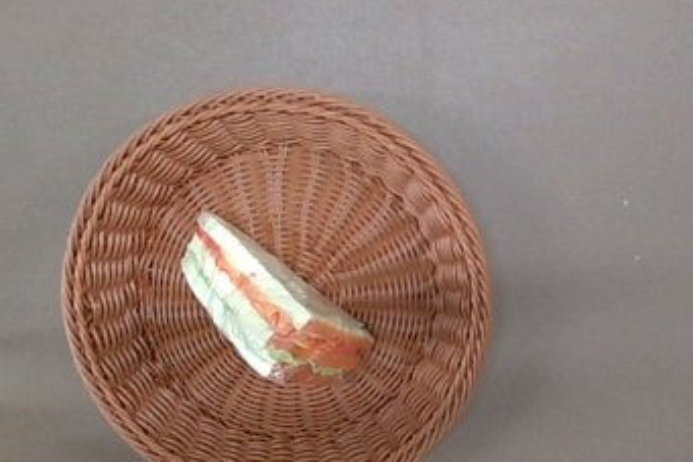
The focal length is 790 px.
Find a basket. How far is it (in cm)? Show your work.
Position in the image: (324, 182)
Endpoints: (64, 296), (488, 296)
Size in the image = 488 - 64 = 424 px
True size ≈ 28.9 cm
Depth = focal length * true size / size in the image = 790 * 28.9 / 424 = 53.8 cm
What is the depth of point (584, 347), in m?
0.61
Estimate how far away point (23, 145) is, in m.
0.56
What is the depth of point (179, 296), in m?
0.58
